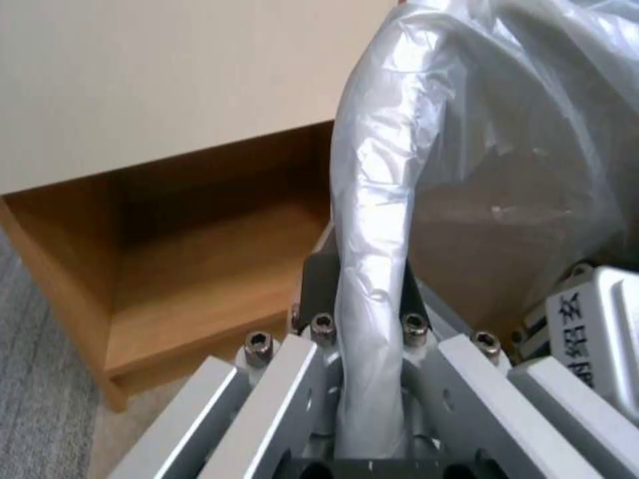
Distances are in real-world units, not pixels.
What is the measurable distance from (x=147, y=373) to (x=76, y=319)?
11.7 cm

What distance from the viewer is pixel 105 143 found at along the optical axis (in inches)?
11.11

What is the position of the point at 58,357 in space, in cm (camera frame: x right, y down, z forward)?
(-41.8, 14.0, 51.9)

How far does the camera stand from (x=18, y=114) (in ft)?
0.825

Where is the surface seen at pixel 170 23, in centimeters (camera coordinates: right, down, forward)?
(-11.8, -12.8, 25.7)

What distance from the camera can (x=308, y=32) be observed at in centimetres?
29.7

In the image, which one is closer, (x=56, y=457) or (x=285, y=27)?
(x=285, y=27)

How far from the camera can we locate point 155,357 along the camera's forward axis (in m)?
0.440

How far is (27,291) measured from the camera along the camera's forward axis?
1.974ft

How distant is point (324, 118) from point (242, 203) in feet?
1.085

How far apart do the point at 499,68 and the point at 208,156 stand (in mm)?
606

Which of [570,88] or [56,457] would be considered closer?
[570,88]

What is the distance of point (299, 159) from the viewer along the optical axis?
28.22 inches

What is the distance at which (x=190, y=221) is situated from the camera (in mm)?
606

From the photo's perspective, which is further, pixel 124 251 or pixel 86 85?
pixel 124 251

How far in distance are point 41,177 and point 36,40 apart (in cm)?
8.8

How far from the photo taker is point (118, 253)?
0.540m
